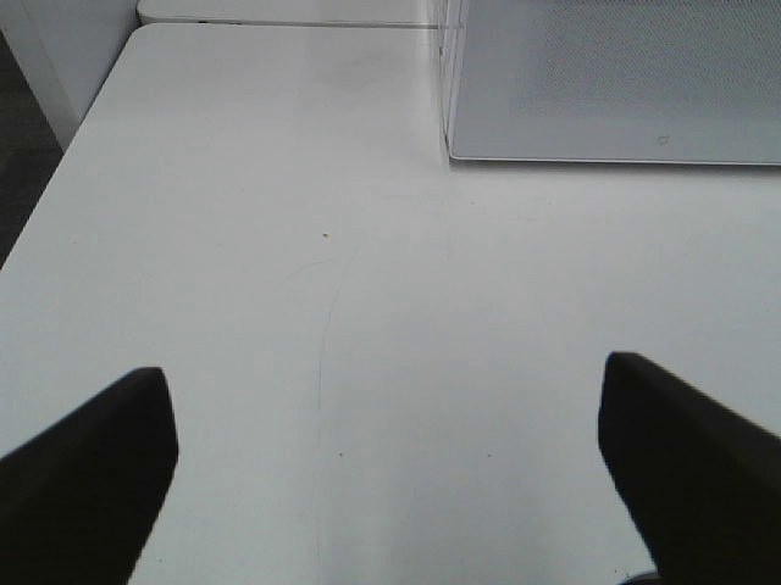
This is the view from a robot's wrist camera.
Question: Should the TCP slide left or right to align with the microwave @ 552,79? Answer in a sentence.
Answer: To center on the microwave @ 552,79, the arm must translate right.

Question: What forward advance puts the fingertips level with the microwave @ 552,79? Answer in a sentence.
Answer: Along where the gripper points, the separation between its tips and the microwave @ 552,79 is 381 mm.

